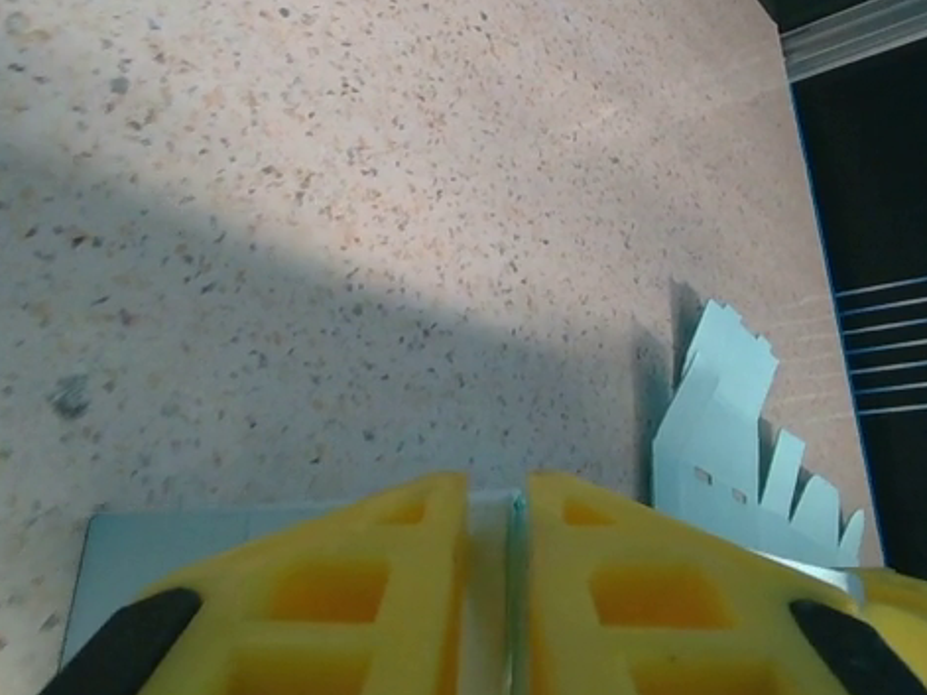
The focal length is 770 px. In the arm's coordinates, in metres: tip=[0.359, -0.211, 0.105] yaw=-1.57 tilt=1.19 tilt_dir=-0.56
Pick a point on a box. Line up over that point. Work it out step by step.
Box: pixel (150, 554)
Where the gripper would land: (92, 537)
Error right in the image ≈ 0.012 m
Error up in the image ≈ -0.003 m
Image right, in the arm's axes = (cos(yaw), sin(yaw)) = (cos(-1.57), sin(-1.57)) = (0.001, -1.000)
Image up, in the arm's axes = (-sin(yaw), cos(yaw)) = (1.000, 0.001)
Move = error right * image right + error up * image up = 0.012 * (0.001, -1.000) + (-0.003) * (1.000, 0.001) = (-0.003, -0.012) m
Goal = tip + move = (0.359, -0.211) + (-0.003, -0.012) = (0.356, -0.223) m
Length of the move = sqrt((-0.003)^2 + (-0.012)^2) = 0.012 m
Lined up to begin with (within 0.02 m)? 0.012 < 0.02, so yes
